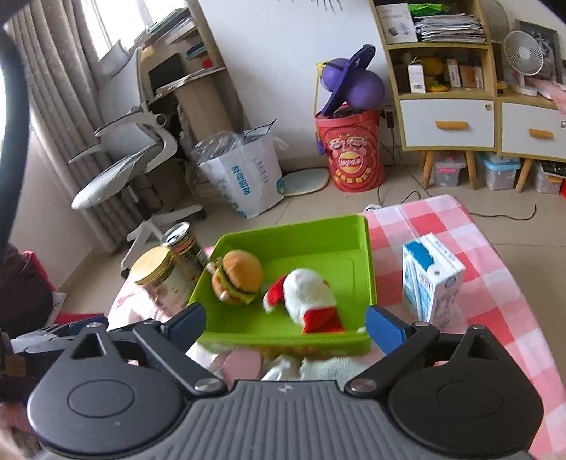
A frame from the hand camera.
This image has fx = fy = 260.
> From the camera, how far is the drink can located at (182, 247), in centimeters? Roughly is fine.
Its depth is about 39 cm.
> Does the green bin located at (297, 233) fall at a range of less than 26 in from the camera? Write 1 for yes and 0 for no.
1
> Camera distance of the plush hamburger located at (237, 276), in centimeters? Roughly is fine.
Somewhere near 36 cm.
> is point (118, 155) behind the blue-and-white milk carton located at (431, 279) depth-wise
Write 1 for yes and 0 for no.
1
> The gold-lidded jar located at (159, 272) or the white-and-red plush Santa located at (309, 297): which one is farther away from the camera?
The gold-lidded jar is the farther one.
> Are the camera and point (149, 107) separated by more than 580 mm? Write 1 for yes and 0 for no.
1
